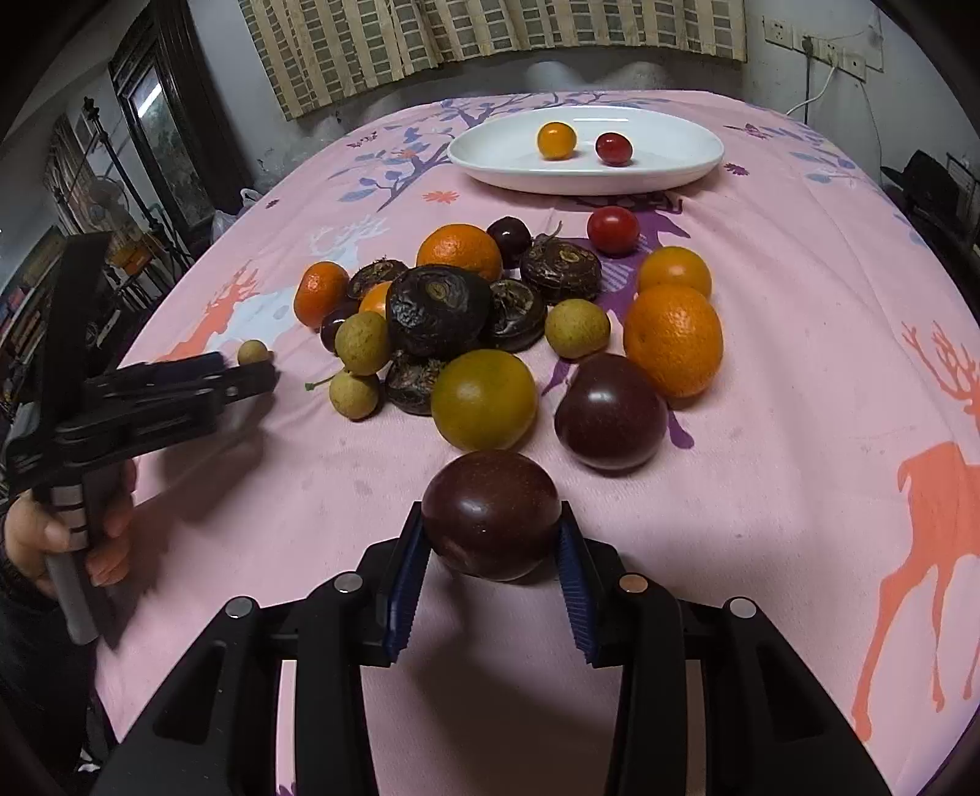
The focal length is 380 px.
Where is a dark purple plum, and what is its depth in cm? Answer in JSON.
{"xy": [492, 513], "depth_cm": 9.5}
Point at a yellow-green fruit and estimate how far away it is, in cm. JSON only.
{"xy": [484, 400], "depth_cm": 12.7}
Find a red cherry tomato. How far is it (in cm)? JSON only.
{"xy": [614, 149], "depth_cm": 24.5}
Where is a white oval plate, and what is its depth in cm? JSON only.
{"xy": [674, 157], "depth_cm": 26.3}
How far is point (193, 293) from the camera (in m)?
0.34
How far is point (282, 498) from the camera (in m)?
0.15
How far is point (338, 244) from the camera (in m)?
0.29
